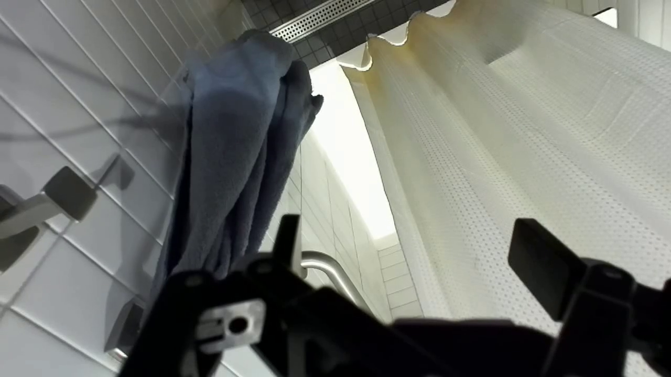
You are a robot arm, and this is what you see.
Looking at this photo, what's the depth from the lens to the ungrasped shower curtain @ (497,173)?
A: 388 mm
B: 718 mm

B

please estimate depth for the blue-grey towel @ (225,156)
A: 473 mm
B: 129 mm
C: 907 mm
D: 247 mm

A

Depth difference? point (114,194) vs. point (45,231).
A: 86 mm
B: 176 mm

A

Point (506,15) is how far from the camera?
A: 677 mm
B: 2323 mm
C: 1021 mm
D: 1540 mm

C

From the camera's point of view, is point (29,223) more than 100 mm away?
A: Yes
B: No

A

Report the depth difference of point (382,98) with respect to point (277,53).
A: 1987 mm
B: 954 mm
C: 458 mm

C

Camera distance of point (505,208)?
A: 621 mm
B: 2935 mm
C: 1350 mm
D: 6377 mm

A

